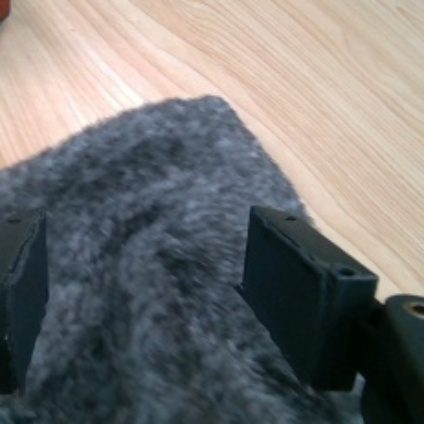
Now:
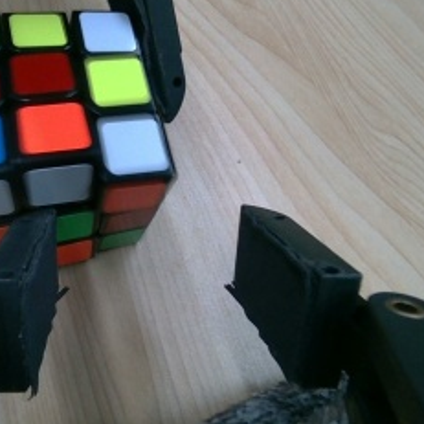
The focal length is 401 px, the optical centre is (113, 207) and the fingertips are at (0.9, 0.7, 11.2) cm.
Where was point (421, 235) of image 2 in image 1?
[218, 62]
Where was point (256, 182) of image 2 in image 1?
[91, 46]
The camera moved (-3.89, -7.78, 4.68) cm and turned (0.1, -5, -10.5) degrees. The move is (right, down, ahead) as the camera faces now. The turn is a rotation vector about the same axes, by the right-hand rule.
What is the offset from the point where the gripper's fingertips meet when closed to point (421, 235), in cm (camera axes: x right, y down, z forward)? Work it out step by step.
In image 1: (218, 62)
Lens distortion: small
Corrected for the turn = (218, 62) rotated by (-0.1, 5, 10.5) degrees = (282, 84)
Parallax in y = 84 - 235 = -151 px
Pixels from centre = 84 - 207 = -123 px
Depth = (focal length × move down - pixels from centre × move ahead) / parallax = (401 × (-7.78) - (-123) × 4.68) / (-151) = (-3119.78 - (-575.64)) / (-151) = -2544.14 / (-151) = 16.8 cm
Right of the camera ≈ 13.1 cm
Down from the camera ≈ 1.2 cm
From the fingertips = (right, down, depth) - fingertips = (13.1, 1.2, 16.8) - (0.9, 0.7, 11.2) = (12.2, 0.5, 5.6) cm
Would closing now pinch that exact spot? no
